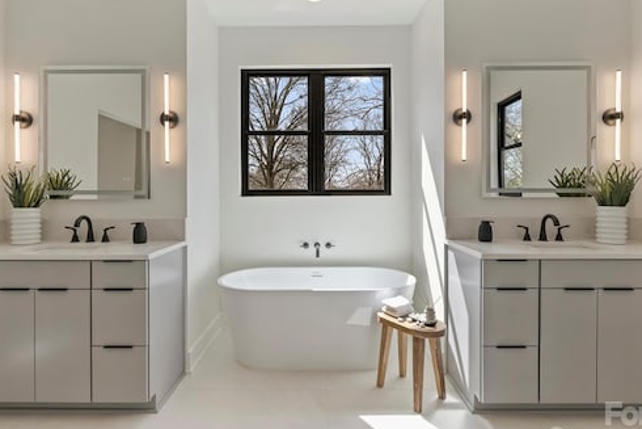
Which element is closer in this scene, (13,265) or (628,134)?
(13,265)

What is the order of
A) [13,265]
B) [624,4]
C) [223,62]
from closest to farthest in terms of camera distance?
[13,265], [624,4], [223,62]

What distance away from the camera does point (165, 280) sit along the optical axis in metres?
2.69

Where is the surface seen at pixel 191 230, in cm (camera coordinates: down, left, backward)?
(11, 90, -312)

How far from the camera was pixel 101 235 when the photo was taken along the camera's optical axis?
2991 millimetres

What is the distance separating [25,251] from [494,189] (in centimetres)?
286

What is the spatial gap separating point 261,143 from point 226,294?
5.11 feet

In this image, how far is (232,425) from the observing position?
2.38m

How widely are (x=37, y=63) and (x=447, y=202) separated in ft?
9.55

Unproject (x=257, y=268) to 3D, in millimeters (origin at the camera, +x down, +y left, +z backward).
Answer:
(465, 554, -3898)

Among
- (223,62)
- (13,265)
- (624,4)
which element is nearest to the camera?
(13,265)

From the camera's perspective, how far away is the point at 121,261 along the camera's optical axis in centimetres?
241

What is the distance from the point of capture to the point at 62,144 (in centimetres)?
299

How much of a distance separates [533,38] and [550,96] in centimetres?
40

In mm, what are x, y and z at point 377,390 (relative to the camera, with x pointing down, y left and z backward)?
(1073, -349, -2769)

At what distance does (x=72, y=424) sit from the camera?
2.39 meters

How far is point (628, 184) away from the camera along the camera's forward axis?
8.94 ft

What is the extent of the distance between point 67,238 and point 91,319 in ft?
2.83

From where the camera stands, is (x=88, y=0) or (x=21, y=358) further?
(x=88, y=0)

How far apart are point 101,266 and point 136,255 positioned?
0.69 feet

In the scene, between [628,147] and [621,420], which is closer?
[621,420]

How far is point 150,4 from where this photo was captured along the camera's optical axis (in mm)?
2930

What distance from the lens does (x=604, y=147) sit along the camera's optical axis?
2.95 meters
